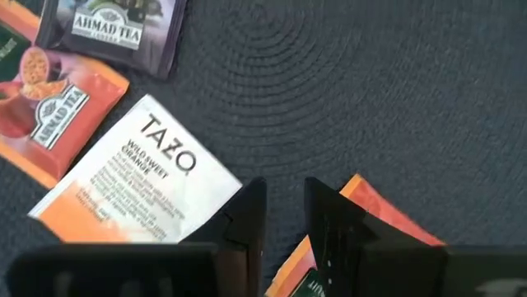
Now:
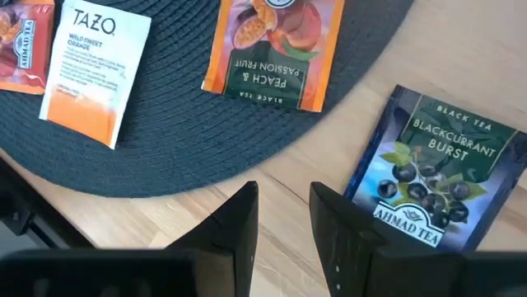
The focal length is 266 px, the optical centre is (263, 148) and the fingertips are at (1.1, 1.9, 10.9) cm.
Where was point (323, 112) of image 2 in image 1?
out of view
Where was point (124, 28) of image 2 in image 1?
[204, 177]
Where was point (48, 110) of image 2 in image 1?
[47, 209]
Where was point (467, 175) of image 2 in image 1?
out of view
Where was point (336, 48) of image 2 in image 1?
out of view
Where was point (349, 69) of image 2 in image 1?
out of view
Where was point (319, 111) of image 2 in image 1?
out of view
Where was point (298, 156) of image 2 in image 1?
out of view
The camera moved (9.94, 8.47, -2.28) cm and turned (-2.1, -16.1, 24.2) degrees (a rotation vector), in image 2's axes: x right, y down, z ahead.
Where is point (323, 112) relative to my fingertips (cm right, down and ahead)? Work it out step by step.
In image 1: out of view, so can't triangulate
Depth ~ 13.7 cm
Right of the camera = (x - centre x) * depth / focal length = (323 - 263) * 13.7 / 266 = 3.1 cm
Down from the camera = (y - centre y) * depth / focal length = (112 - 148) * 13.7 / 266 = -1.9 cm
Offset = (right, down, depth) - fingertips = (3.1, -1.9, 13.7) - (1.1, 1.9, 10.9) = (2.0, -3.8, 2.8) cm
Between the fingers? no
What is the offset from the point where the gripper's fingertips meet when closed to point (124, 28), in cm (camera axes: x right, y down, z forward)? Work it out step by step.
In image 1: (204, 177)
Lens distortion: small
Without the rotation = (204, 177) rotated by (2.1, 16.1, -24.2) degrees = (292, 173)
Parallax in x = 292 - 124 = 168 px
Pixels from centre = 292 - 263 = 29 px
Depth = (focal length * move right - pixels from centre * move ahead) / parallax = (266 * 9.94 - 29 * (-2.28)) / 168 = (2644.04 - (-66.12)) / 168 = 2710.16 / 168 = 16.1 cm
Right of the camera = (x - centre x) * depth / focal length = (124 - 263) * 16.1 / 266 = -8.4 cm
Down from the camera = (y - centre y) * depth / focal length = (28 - 148) * 16.1 / 266 = -7.3 cm
Offset = (right, down, depth) - fingertips = (-8.4, -7.3, 16.1) - (1.1, 1.9, 10.9) = (-9.5, -9.2, 5.2) cm
Between the fingers? no
